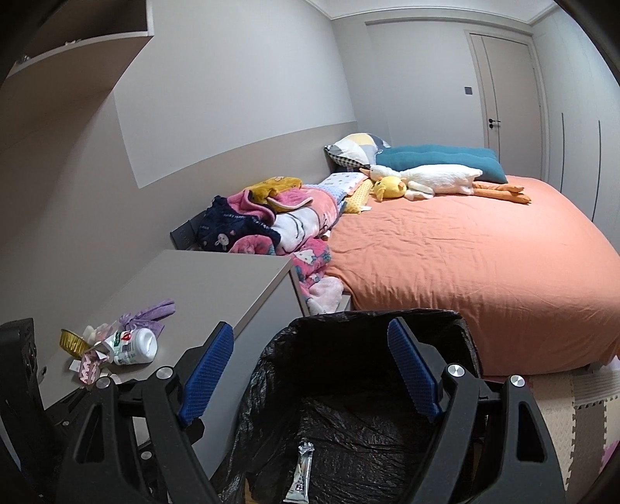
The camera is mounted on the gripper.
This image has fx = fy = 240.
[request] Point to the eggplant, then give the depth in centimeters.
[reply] There isn't an eggplant in this view.
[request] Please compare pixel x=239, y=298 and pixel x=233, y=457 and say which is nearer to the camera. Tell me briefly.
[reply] In the depth comparison of pixel x=239, y=298 and pixel x=233, y=457, the closer one is pixel x=233, y=457.
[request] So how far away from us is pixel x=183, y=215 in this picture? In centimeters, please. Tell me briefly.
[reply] Along the camera's viewing axis, pixel x=183, y=215 is 73.0 cm out.
